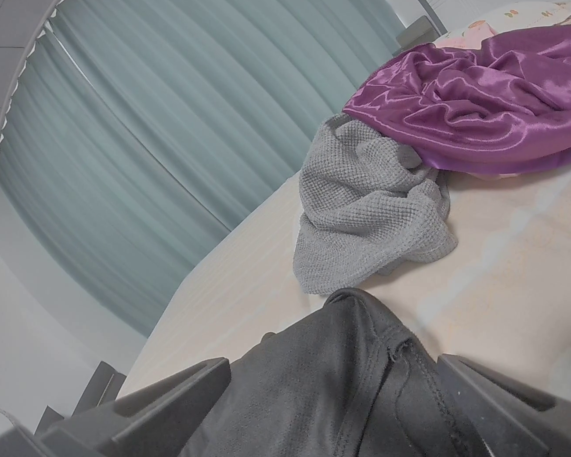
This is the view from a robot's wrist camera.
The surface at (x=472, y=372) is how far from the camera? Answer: 0.2 ft.
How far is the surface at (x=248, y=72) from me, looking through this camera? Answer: 3.9 ft.
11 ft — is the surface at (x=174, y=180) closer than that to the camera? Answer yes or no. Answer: Yes.
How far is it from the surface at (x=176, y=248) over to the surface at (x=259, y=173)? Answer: 2.8 ft.
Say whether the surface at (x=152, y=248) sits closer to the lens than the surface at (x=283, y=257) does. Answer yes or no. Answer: No.
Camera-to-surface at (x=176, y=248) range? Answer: 5.4 ft.
